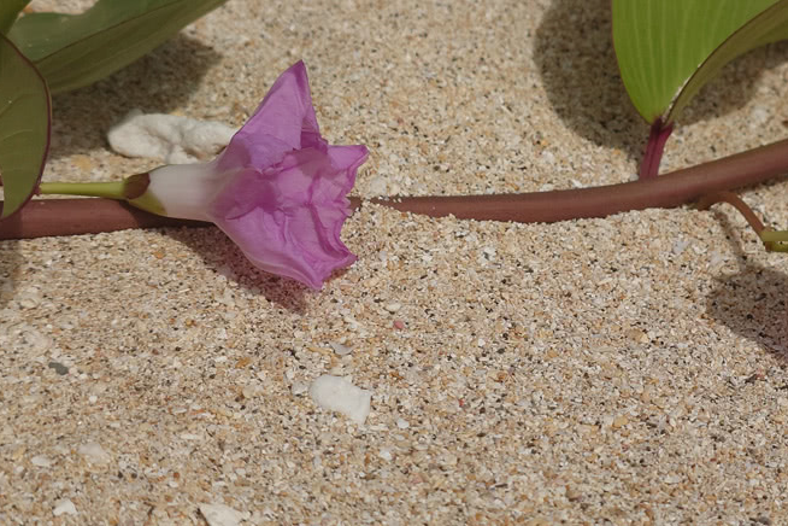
What's the distance from my viewpoint to the white rock located at [168, 138]? No need to be exact.
=> ~31 cm.
Would you say pixel [430, 247] lies more than 17 cm from where the camera is?
=> Yes.
distance the white rock located at [168, 138] and pixel [9, 146]
No need to be exact.
=> ~6 cm.
What distance separates pixel [495, 273] from the camera? No need to be exact.
=> ~29 cm.
